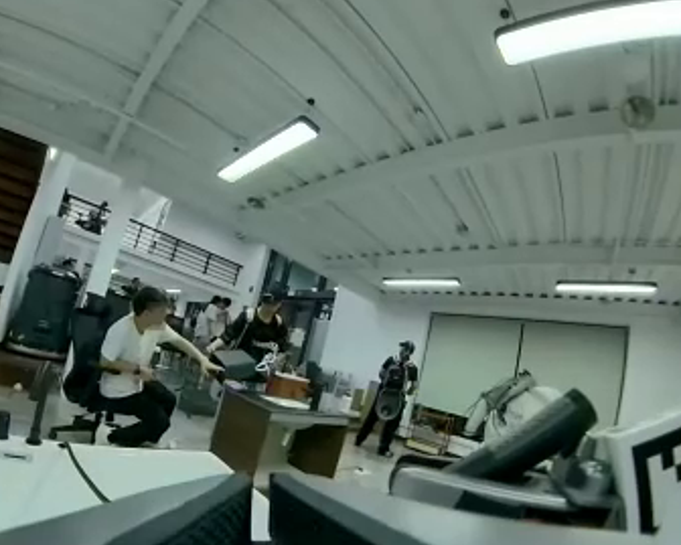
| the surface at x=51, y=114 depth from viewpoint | 2.23 m. |
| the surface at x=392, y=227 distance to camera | 4.15 m. |
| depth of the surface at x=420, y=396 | 5.63 m. |
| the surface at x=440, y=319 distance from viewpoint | 5.89 m. |
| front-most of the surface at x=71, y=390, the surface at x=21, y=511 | The surface at x=21, y=511. |
